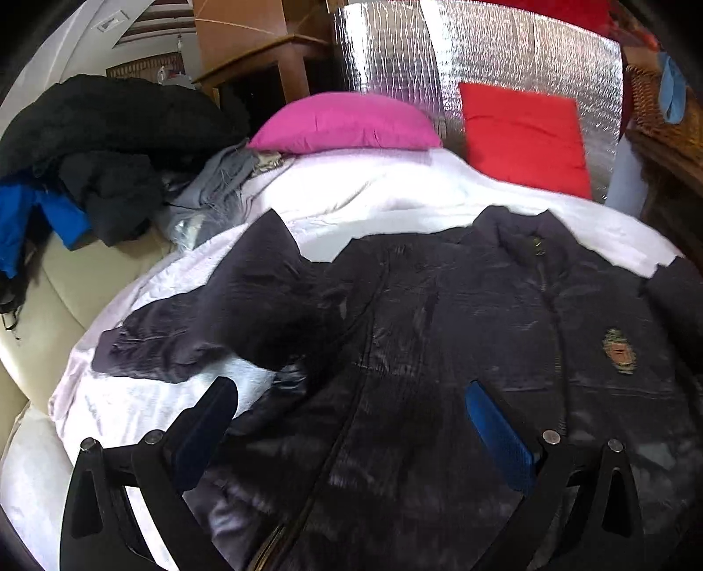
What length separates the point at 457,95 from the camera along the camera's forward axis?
0.633 m

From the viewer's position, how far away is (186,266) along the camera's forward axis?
0.422 metres

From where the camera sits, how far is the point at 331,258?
357 millimetres

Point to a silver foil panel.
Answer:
(479, 57)

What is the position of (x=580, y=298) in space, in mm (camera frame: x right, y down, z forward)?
(246, -2, 210)

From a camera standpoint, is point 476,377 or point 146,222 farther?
point 146,222

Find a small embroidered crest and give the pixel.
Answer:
(620, 352)

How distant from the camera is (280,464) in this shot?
14.9cm

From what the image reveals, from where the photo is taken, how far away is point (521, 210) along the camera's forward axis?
0.387m

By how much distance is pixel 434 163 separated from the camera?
0.464 metres

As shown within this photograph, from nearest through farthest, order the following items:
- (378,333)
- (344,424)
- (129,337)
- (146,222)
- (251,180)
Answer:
(344,424), (378,333), (129,337), (146,222), (251,180)

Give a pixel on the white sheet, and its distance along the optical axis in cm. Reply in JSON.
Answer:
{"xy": [374, 202], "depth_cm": 47.0}

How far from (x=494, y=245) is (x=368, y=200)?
0.849 ft

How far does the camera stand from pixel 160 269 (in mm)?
433

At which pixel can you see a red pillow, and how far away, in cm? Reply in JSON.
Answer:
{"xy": [527, 136], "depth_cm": 51.5}

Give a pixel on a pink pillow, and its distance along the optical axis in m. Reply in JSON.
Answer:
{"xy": [347, 123], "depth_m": 0.428}

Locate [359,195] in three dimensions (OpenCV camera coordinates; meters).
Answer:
(0.017, -0.197, 0.480)

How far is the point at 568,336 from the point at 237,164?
64.2 centimetres

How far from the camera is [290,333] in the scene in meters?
0.190

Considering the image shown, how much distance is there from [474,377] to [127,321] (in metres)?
0.440

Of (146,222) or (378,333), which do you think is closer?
(378,333)

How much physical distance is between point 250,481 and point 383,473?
0.285 ft
